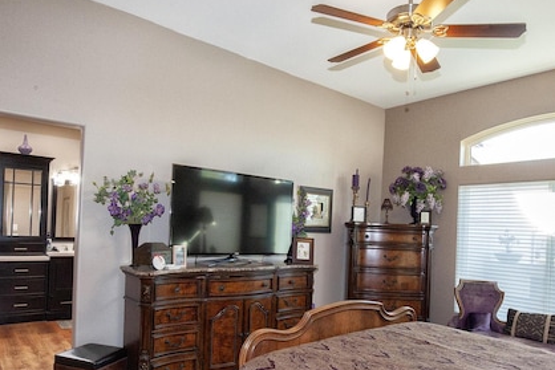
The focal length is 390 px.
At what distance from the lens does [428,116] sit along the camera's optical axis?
500cm

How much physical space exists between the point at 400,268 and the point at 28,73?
3928 mm

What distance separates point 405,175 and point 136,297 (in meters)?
3.32

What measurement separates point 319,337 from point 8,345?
13.3 ft

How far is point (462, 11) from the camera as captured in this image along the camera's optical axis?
3.07m

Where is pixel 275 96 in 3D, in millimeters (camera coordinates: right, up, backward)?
(-11, 969, -4411)

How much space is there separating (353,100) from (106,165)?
126 inches

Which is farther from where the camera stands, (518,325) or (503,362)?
(518,325)

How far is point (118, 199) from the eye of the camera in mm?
3141

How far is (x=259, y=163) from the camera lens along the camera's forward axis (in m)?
4.24

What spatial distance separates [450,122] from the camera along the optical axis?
15.6 feet

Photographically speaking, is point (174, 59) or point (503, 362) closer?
point (503, 362)

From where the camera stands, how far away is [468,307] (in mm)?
3721

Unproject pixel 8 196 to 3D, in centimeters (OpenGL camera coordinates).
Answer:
(-383, -20, -573)

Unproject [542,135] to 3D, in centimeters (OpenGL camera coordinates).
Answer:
(285, 52, -406)

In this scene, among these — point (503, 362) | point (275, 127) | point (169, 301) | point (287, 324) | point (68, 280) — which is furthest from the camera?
point (68, 280)

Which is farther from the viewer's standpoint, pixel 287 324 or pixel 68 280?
pixel 68 280

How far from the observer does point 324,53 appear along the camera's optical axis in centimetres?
397

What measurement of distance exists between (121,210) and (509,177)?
396 centimetres

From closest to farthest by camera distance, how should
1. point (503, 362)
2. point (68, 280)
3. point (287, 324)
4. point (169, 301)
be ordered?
point (503, 362), point (169, 301), point (287, 324), point (68, 280)

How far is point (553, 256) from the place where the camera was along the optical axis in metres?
3.79

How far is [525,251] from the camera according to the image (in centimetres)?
400

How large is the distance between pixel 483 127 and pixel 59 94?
428 centimetres
